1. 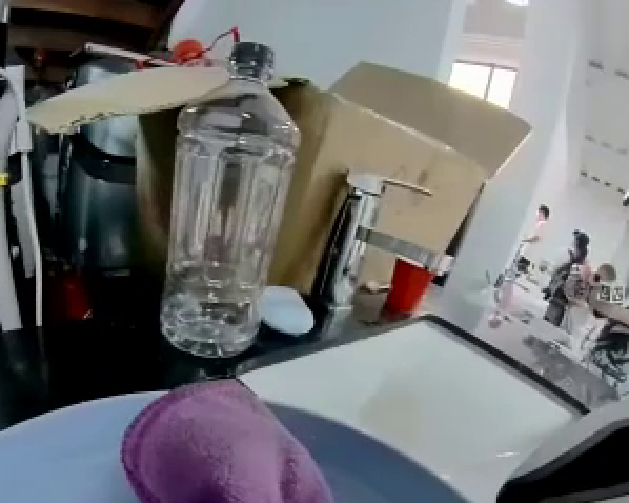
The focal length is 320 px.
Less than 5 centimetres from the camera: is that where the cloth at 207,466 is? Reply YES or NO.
NO.

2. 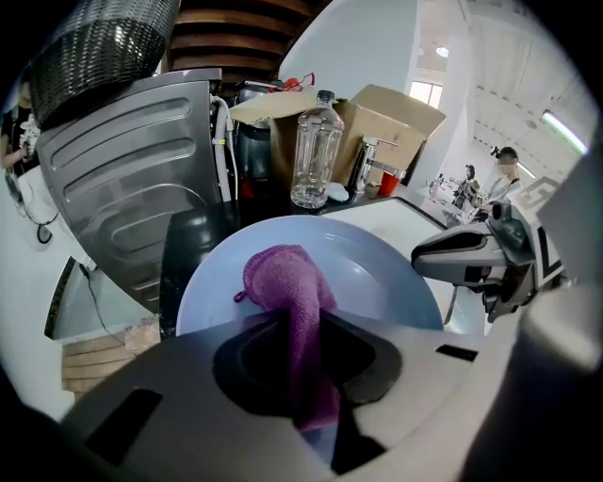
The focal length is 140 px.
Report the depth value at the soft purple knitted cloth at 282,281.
About 9.9 centimetres.

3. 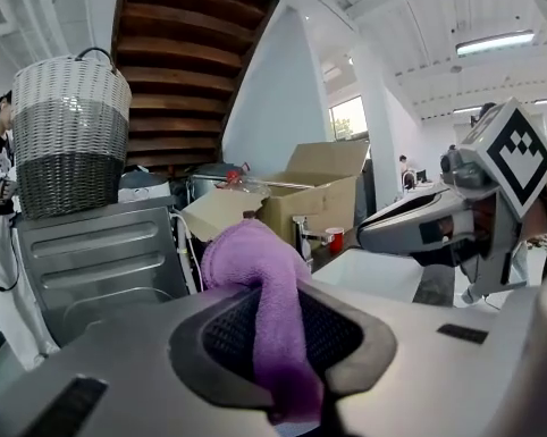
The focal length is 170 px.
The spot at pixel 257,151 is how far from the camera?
About 166.5 centimetres.

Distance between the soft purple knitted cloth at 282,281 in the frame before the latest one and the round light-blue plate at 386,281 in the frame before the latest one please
About 14.9 centimetres.

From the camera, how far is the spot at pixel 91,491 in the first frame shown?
About 7.9 centimetres.

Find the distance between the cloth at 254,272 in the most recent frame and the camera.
About 9.1 centimetres.

